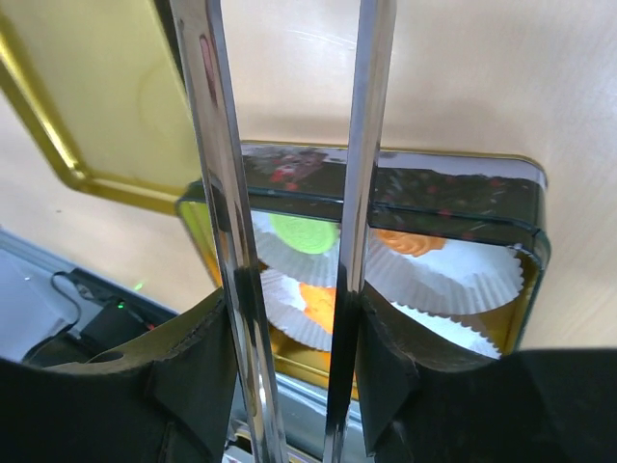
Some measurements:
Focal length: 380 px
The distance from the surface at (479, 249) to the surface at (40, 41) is 29.1 centimetres.
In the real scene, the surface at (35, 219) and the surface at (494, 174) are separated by 51.2 centimetres, point to point.
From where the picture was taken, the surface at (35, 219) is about 46.0 centimetres away.
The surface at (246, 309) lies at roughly 10.6 centimetres from the camera.
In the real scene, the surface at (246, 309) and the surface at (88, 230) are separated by 37.9 centimetres, point to point.
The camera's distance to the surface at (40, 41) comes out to 24.0 centimetres.
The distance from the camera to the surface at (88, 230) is 41.1 centimetres.
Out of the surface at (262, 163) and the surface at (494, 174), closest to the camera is the surface at (494, 174).
